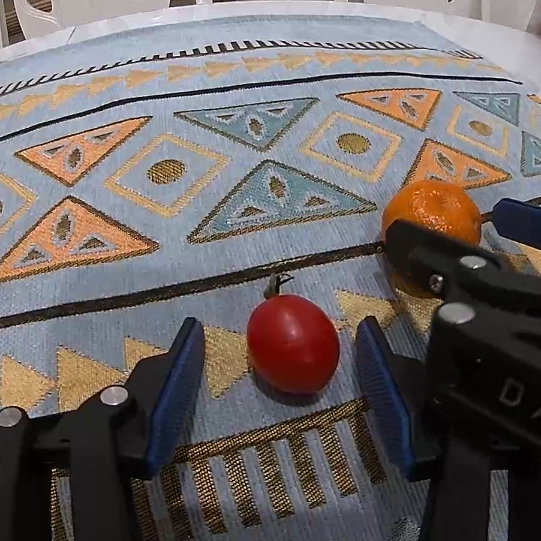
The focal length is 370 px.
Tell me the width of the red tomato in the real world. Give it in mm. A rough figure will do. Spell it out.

thirty-two millimetres

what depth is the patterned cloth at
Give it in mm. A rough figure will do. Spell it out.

one hundred sixty-four millimetres

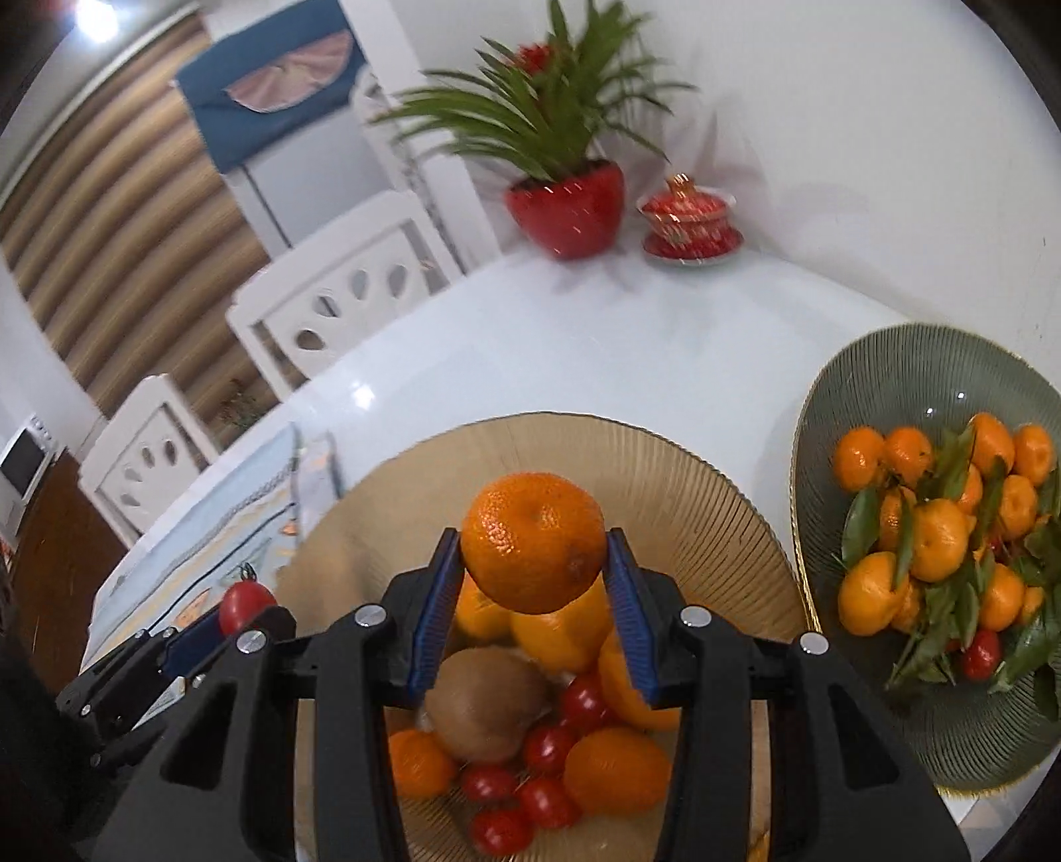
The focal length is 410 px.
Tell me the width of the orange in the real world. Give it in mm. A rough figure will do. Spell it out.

thirty-nine millimetres

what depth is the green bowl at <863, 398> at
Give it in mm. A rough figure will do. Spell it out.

one hundred seventy-seven millimetres

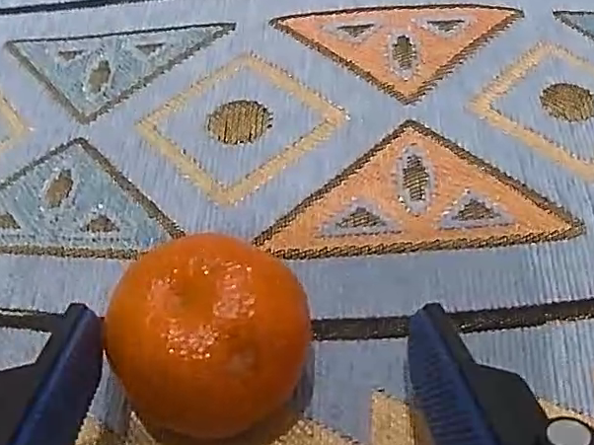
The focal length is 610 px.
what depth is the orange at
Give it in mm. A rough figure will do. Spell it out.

one hundred seven millimetres

